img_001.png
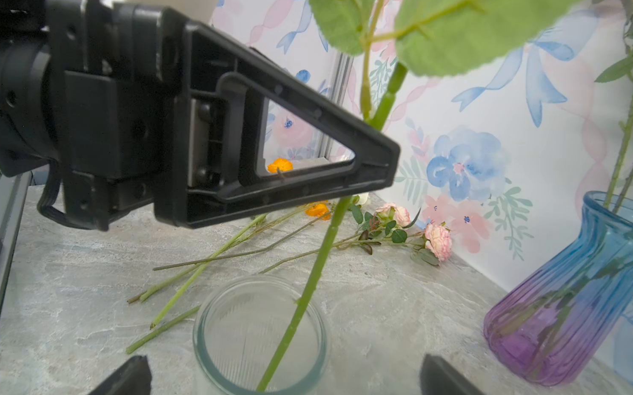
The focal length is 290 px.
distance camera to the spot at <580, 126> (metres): 0.484
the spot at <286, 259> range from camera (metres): 0.475
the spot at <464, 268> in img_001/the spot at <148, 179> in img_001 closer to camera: spot at <148, 179> in img_001
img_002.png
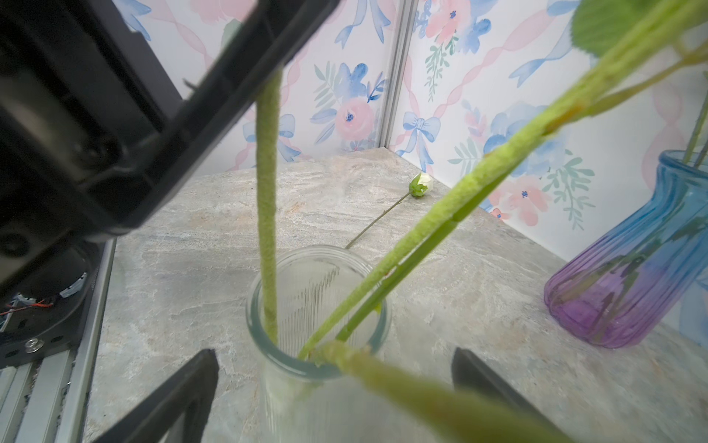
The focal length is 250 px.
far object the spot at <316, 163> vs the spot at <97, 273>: spot at <316, 163>
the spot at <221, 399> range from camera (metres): 0.254
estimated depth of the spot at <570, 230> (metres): 0.472
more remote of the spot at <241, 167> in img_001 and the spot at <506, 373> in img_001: spot at <506, 373> in img_001
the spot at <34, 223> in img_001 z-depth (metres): 0.406
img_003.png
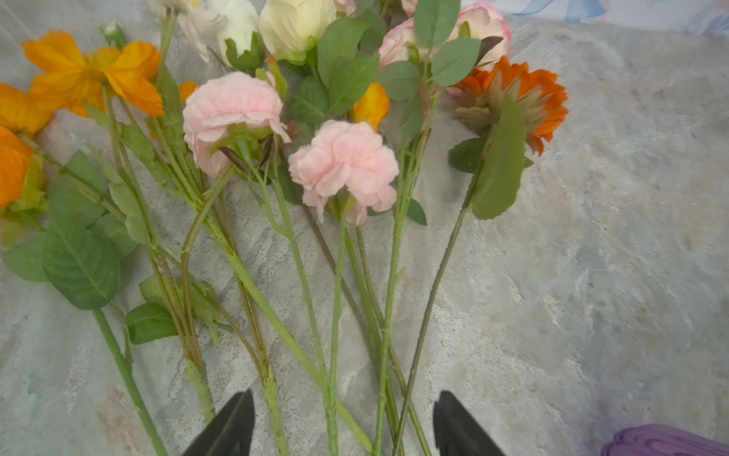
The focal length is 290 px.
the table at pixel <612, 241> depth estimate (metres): 0.314
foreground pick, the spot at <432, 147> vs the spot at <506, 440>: spot at <506, 440>
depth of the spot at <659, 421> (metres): 0.262
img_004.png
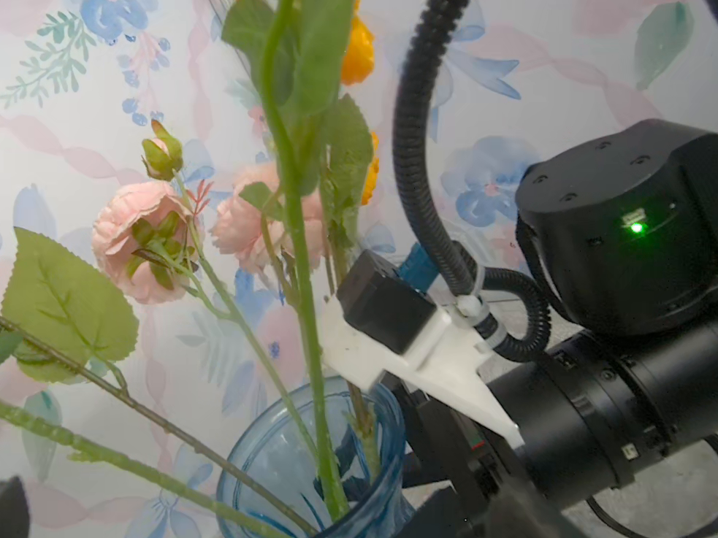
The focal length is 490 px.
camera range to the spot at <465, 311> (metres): 0.213
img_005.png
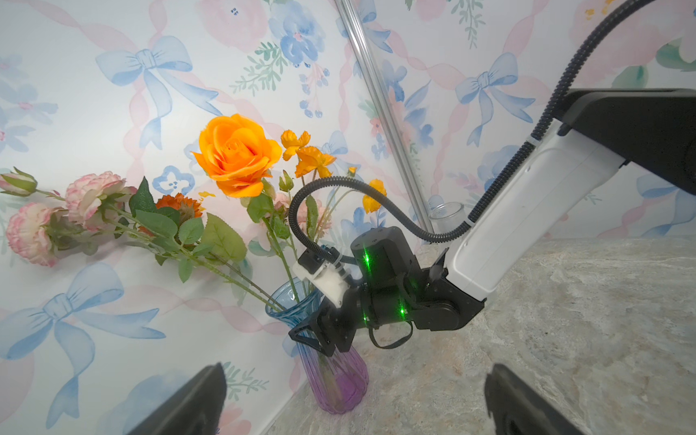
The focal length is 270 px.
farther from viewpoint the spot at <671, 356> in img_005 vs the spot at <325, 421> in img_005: spot at <325, 421> in img_005
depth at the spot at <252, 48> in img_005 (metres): 0.615
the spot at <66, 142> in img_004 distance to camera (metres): 0.561
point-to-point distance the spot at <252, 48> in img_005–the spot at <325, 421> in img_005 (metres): 0.722
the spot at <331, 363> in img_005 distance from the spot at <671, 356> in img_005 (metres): 0.466
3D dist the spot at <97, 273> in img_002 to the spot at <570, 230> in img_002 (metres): 0.800
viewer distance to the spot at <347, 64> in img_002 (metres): 0.679
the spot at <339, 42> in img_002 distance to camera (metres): 0.639
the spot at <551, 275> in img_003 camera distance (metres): 0.287
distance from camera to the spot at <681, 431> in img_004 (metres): 0.235
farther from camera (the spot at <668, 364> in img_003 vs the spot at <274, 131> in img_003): spot at <668, 364> in img_003
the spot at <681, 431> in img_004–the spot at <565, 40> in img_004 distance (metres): 0.518
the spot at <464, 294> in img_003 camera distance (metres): 0.263
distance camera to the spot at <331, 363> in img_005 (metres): 0.471
